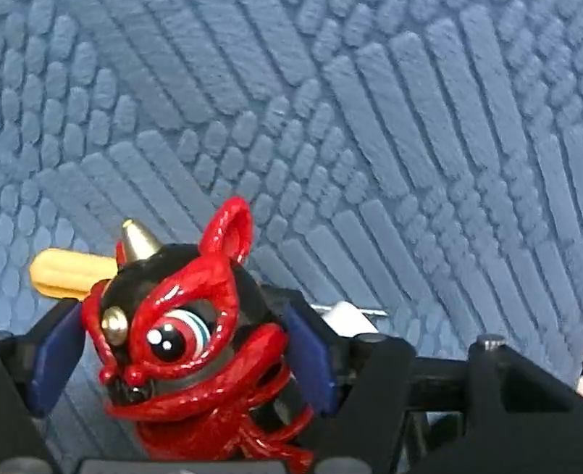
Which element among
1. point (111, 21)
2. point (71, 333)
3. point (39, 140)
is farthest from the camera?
point (39, 140)

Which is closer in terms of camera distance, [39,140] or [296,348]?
[296,348]

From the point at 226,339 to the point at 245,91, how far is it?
0.086m

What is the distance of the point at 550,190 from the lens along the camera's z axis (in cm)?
20.4

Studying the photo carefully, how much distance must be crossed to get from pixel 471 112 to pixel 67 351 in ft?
0.484

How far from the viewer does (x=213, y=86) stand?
170 mm

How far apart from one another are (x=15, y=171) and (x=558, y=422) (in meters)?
0.201

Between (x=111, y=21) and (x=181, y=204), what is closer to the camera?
(x=111, y=21)

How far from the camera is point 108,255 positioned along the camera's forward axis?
218 millimetres

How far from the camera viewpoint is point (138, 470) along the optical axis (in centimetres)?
6.2

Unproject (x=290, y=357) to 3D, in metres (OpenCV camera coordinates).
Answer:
(0.000, 0.028, 0.127)

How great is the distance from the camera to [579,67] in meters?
0.165

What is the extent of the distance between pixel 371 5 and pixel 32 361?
0.444ft

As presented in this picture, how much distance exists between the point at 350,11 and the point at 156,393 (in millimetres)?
122

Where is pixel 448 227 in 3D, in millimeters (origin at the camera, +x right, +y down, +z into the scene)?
(65, -3, 217)

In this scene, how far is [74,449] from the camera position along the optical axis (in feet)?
0.570

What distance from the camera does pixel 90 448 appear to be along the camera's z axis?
177 millimetres

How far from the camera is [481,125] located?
183 millimetres

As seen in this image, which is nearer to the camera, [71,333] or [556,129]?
[71,333]

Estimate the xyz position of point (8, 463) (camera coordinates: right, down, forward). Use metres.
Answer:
(-0.035, 0.030, 0.059)

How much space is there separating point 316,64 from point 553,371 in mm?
231

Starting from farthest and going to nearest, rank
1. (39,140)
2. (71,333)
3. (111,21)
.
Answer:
(39,140)
(111,21)
(71,333)

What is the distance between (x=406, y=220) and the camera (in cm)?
21.4
